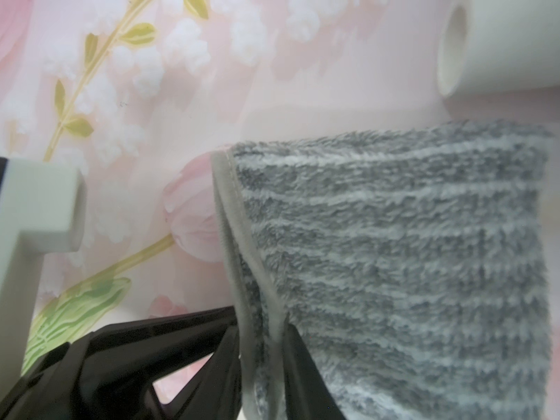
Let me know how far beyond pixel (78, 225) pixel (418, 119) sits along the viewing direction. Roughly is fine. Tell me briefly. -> Close to 3 centimeters.
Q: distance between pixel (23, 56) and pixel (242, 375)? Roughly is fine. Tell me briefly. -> approx 27 centimeters
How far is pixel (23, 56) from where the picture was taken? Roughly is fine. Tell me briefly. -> Estimated at 17 centimeters.
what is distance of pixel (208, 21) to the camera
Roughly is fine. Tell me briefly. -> It's about 13 centimeters away.
